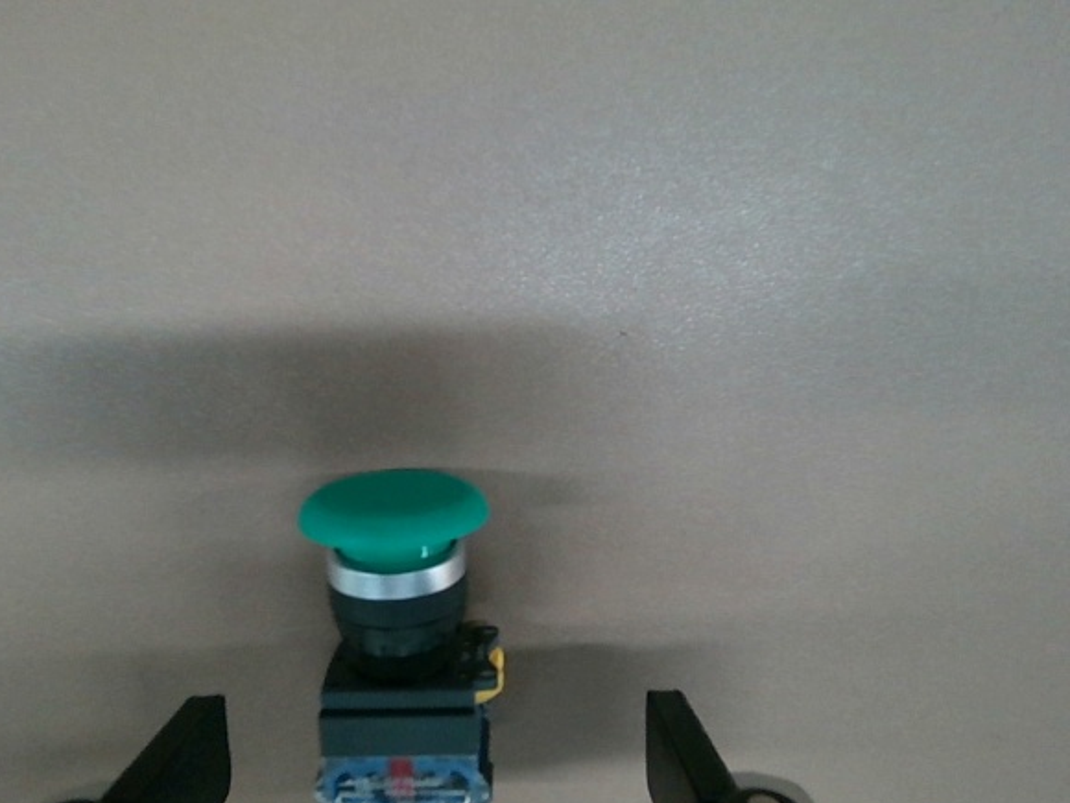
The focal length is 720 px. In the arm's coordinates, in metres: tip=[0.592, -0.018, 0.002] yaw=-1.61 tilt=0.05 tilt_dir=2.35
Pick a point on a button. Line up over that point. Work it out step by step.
Button: at (397, 647)
Spot straight below the gripper: (437, 706)
Gap right in the image ≈ -0.005 m
Gap up in the image ≈ 0.025 m
Image right, in the arm's axes = (cos(yaw), sin(yaw)) = (cos(-1.61), sin(-1.61)) = (-0.039, -0.999)
Image up, in the arm's axes = (-sin(yaw), cos(yaw)) = (0.999, -0.039)
Move = gap right × image right + gap up × image up = -0.005 × (-0.039, -0.999) + 0.025 × (0.999, -0.039) = (0.025, 0.004) m
Goal = tip + move = (0.592, -0.018) + (0.025, 0.004) = (0.617, -0.014) m
Distance to move = √(0.025² + 0.004²) = 0.025 m
Lined up to begin with (within 0.02 m)? 0.025 ≥ 0.02, so no
